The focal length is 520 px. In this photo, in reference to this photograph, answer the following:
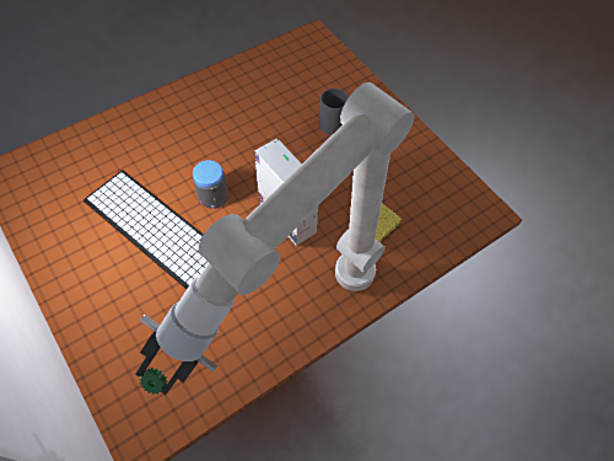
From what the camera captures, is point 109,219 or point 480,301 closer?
point 109,219

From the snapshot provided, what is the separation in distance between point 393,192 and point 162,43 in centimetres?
172.9

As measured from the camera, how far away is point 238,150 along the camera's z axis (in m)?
1.453

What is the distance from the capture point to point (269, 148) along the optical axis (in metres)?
1.189

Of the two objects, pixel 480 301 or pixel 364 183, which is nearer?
pixel 364 183

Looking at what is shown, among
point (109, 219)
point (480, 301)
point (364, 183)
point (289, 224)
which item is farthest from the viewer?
point (480, 301)

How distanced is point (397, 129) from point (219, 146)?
2.667 feet

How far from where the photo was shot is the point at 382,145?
73.9 centimetres

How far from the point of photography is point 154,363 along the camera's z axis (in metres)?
1.139

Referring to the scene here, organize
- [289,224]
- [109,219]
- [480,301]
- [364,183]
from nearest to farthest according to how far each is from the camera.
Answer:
[289,224]
[364,183]
[109,219]
[480,301]

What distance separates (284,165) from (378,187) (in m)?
0.335

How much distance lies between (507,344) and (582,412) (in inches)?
12.60

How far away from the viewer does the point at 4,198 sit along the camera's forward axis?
1.355 m

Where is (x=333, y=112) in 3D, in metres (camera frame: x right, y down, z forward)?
(0.072, -0.318, 1.413)

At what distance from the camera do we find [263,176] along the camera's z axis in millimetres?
1226

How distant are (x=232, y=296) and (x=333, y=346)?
0.528 metres

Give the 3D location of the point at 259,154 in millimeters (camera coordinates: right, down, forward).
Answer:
(-106, -171, 1179)

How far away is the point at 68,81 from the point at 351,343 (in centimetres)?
177.8

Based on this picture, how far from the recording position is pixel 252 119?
1.512 meters

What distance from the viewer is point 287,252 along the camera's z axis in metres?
1.289

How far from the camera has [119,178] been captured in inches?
54.22

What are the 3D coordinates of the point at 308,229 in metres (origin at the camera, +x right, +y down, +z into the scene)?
(0.005, -0.003, 1.275)
